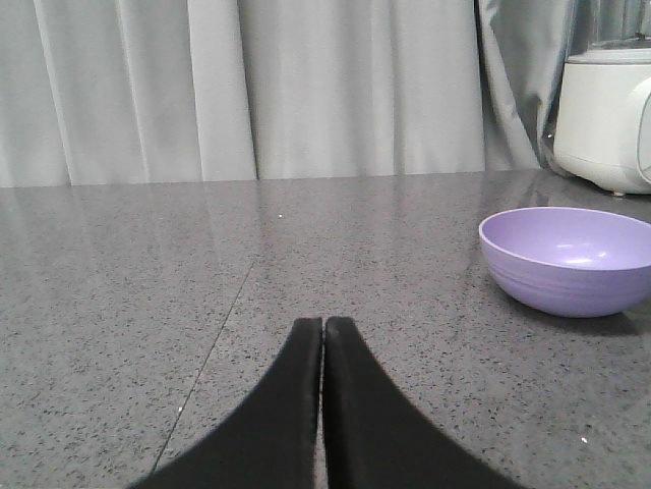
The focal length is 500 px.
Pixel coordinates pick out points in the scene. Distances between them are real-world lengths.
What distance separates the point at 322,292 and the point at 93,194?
53.9 centimetres

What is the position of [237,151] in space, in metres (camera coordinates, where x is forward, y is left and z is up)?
(0.848, 0.147, 0.128)

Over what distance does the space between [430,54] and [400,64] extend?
4.9 cm

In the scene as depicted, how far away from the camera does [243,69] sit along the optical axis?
0.800 metres

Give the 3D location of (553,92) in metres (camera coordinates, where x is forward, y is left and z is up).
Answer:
(0.807, -0.358, 0.214)

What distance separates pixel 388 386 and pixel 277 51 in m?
0.798

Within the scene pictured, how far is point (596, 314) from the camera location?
0.362 meters

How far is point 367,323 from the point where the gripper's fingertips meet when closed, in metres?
0.283

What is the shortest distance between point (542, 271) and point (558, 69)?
559 millimetres

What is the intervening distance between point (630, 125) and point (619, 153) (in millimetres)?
36

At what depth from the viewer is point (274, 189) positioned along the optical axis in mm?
794

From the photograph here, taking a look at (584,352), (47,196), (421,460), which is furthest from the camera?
(47,196)

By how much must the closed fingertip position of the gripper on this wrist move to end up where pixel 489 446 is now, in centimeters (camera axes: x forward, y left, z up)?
(15.2, -8.7, -8.6)

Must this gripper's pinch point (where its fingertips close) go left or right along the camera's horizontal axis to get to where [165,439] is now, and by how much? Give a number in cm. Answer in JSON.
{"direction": "left", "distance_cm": 9.0}

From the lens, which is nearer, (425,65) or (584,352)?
(584,352)

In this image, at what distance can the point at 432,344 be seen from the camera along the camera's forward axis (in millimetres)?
365

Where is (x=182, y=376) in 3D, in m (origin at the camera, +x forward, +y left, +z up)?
(0.345, 0.096, -0.100)

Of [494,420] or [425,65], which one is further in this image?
[425,65]

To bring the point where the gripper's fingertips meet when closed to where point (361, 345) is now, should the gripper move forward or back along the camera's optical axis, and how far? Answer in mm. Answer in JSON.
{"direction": "back", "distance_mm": 18}

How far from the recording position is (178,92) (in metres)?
0.833

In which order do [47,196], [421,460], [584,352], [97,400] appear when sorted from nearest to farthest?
[421,460]
[97,400]
[584,352]
[47,196]

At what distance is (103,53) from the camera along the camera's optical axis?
822mm

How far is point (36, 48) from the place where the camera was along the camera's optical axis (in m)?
0.823

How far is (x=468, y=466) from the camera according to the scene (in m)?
0.065

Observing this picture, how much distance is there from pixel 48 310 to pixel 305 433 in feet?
1.467

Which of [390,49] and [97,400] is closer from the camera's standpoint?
[97,400]

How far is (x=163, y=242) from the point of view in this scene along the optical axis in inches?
23.45
